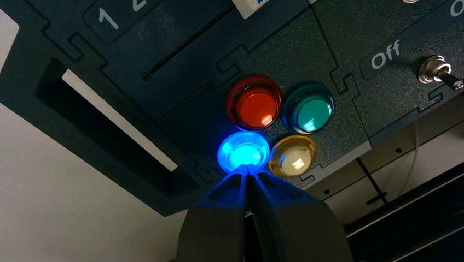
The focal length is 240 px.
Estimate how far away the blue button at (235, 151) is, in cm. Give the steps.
Physical size ≈ 3.2 cm
Edges: (217, 154), (269, 146)
Size in pixels = √((269 − 217)² + (154 − 146)²) = 53 px
Distance from the camera = focal length × physical size / size in pixels = 240 × 3.2 / 53 = 14.5 cm
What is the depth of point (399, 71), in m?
0.140
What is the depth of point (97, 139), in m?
0.132
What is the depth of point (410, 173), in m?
0.424
